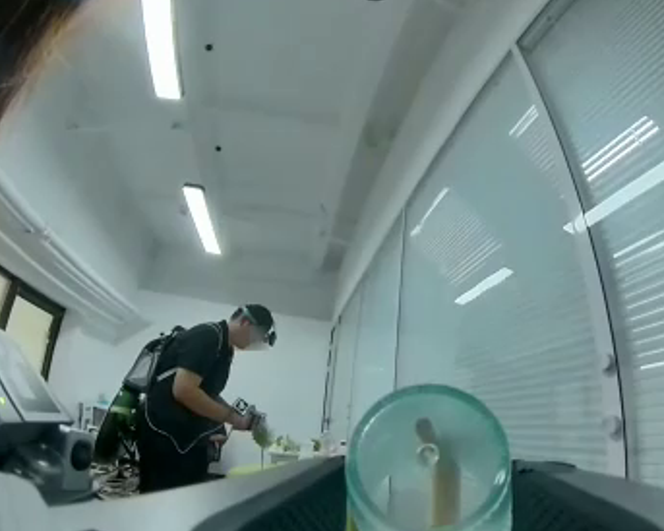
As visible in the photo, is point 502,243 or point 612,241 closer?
point 612,241

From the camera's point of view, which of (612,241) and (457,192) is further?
(457,192)

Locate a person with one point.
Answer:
[190, 390]

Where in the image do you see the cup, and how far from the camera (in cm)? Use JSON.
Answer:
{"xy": [430, 483], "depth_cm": 7.6}

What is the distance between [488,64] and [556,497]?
144.6cm

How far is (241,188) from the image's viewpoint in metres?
3.600

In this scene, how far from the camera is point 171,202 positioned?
12.278ft

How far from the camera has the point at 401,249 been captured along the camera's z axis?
1.705m

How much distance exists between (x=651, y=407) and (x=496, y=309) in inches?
18.58

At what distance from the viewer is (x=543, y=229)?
1.903 feet

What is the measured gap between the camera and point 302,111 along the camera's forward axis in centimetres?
261.0

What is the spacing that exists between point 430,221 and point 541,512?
1.381 m

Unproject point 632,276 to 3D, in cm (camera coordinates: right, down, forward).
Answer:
(49.2, -0.3, 32.7)

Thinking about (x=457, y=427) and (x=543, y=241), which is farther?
(x=543, y=241)

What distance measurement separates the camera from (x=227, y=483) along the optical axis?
0.069 m

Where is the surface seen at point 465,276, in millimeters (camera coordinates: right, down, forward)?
(435, 27, 900)

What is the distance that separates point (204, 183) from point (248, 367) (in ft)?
7.676

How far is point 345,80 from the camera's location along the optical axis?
2279 mm

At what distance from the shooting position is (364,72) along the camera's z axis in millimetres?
2092
